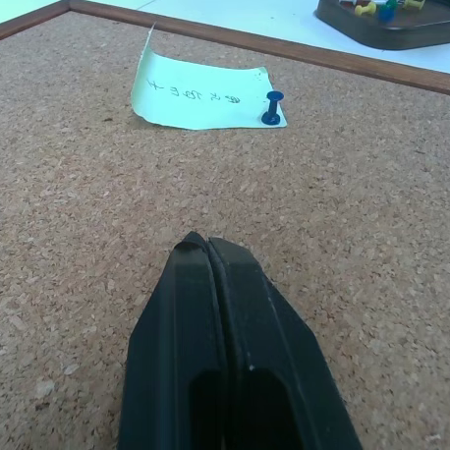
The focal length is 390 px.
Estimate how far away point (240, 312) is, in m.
0.067
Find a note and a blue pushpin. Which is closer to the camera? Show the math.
Note: pixel (199, 95), depth ≈ 19.5 cm
Blue pushpin: pixel (274, 107), depth ≈ 17.4 cm
Depths: 17.4 < 19.5
Answer: blue pushpin
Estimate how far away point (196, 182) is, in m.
0.150
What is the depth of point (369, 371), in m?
0.097
